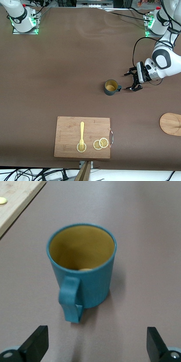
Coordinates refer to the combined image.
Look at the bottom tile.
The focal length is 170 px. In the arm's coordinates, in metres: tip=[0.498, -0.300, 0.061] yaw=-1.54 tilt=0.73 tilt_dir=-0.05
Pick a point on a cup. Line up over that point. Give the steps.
Cup: pixel (82, 266)
Where the gripper would land: (97, 344)
Error right in the image ≈ -0.028 m
Error up in the image ≈ 0.116 m
Image right, in the arm's axes = (cos(yaw), sin(yaw)) = (cos(-1.54), sin(-1.54)) = (0.031, -1.000)
Image up, in the arm's axes = (-sin(yaw), cos(yaw)) = (1.000, 0.031)
Move = error right × image right + error up × image up = -0.028 × (0.031, -1.000) + 0.116 × (1.000, 0.031) = (0.115, 0.032) m
Target = tip + move = (0.498, -0.300) + (0.115, 0.032) = (0.613, -0.268) m
Distance to move = √(0.115² + 0.032²) = 0.119 m
Already lined up (within 0.02 m)? 0.119 ≥ 0.02, so no
